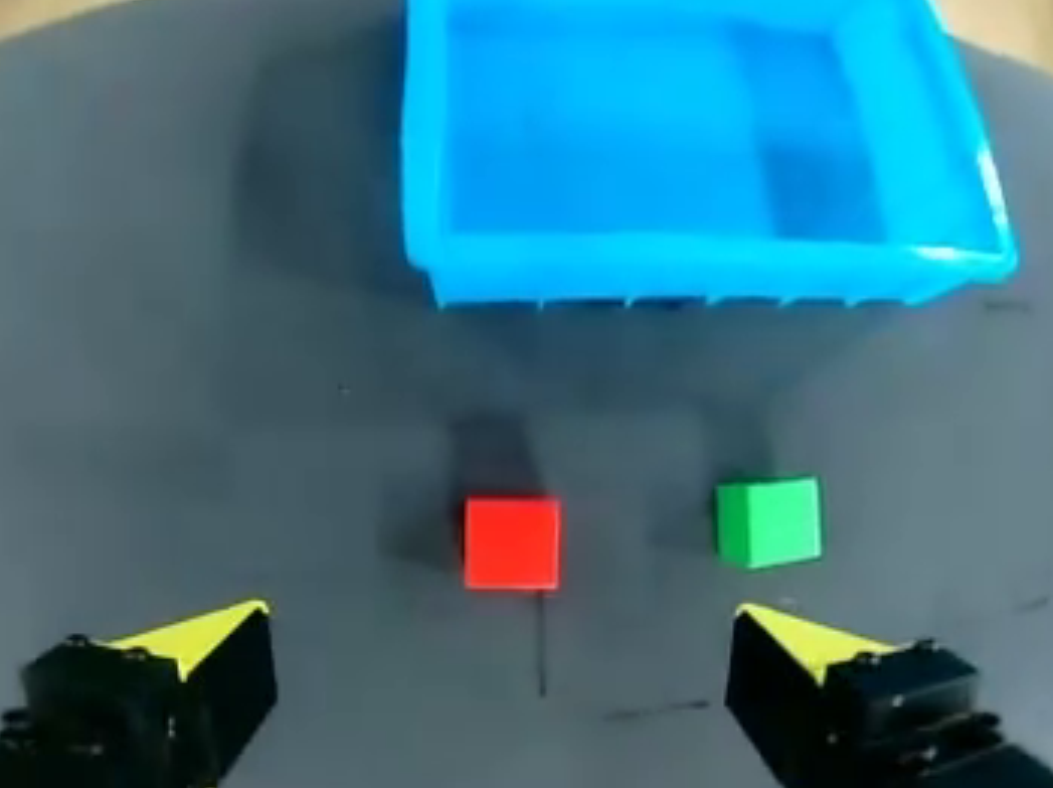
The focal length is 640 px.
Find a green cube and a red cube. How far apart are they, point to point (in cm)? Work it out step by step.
Green cube: pixel (767, 520), depth ≈ 20.5 cm
Red cube: pixel (508, 532), depth ≈ 20.2 cm
Difference across the image ≈ 9.1 cm
Depth difference = 20.5 - 20.2 = 0.3 cm
Straight-line distance = sqrt(difference across the image^2 + depth difference^2) = sqrt(9.1^2 + 0.3^2) = 9.1 cm
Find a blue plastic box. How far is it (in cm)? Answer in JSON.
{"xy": [674, 95], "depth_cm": 25.6}
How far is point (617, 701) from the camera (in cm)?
22.0
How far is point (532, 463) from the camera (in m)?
0.23
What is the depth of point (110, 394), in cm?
22.5
